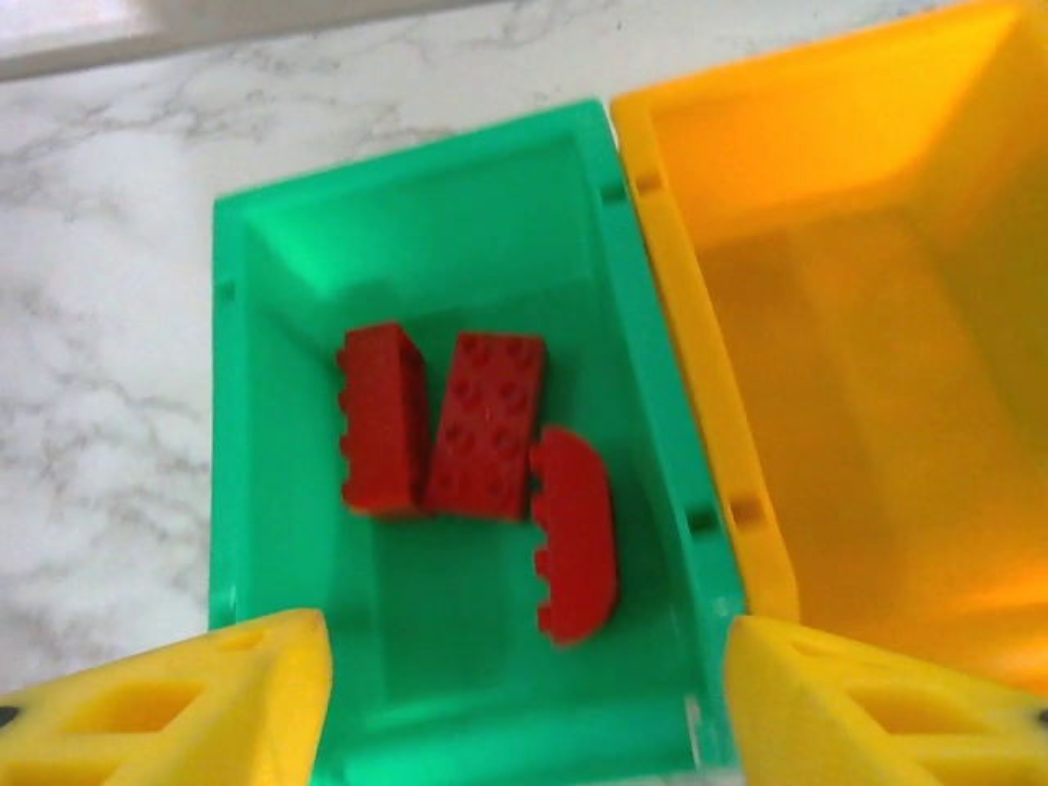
The span of the small red studded plastic brick at pixel (383, 446) along its longest direction is 6.4 cm.
The width of the small red studded plastic brick at pixel (383, 446) is 2.8 cm.
In this image, the depth of the small red studded plastic brick at pixel (383, 446) is roughly 20.7 cm.
The depth of the red lego at pixel (478, 465) is 20.9 cm.
The scene depth at the yellow bin is 23.2 cm.
